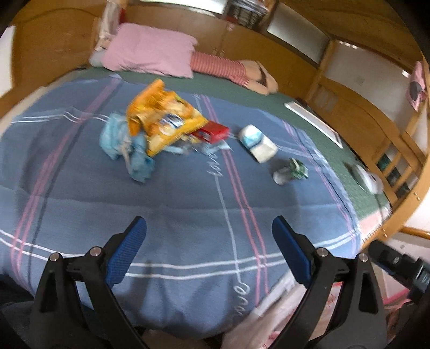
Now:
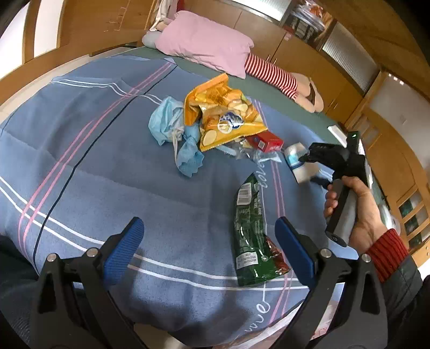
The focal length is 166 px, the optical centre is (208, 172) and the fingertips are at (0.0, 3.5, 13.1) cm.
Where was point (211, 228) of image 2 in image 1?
[170, 223]
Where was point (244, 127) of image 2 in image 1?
[186, 125]
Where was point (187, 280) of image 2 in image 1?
[158, 275]
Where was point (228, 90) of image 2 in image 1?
[163, 94]
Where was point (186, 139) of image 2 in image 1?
[135, 148]
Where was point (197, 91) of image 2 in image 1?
[136, 101]
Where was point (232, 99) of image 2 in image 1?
[167, 102]
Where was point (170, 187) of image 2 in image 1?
[127, 195]
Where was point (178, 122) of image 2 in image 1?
[125, 135]
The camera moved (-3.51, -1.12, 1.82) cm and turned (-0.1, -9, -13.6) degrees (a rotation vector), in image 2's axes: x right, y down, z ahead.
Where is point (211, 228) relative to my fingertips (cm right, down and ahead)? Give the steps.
Match in image 1: (170, 223)
Lens distortion: too large to triangulate
Depth ≈ 19.4 cm
Right of the camera ≈ 0.4 cm
Down from the camera ≈ 6.8 cm
From the fingertips = (right, down, depth) − fingertips = (0.4, 6.8, 19.4) − (0.0, 3.5, 13.1) = (0.4, 3.3, 6.3) cm
Between the fingers? no
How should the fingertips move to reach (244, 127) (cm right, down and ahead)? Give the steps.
Match in image 1: (186, 125)
Lens distortion: too large to triangulate
Depth ≈ 25.9 cm
Right of the camera ≈ 5.9 cm
Down from the camera ≈ -7.3 cm
From the fingertips = (right, down, depth) − fingertips = (5.9, -7.3, 25.9) − (0.0, 3.5, 13.1) = (5.9, -10.8, 12.8) cm
Between the fingers? no
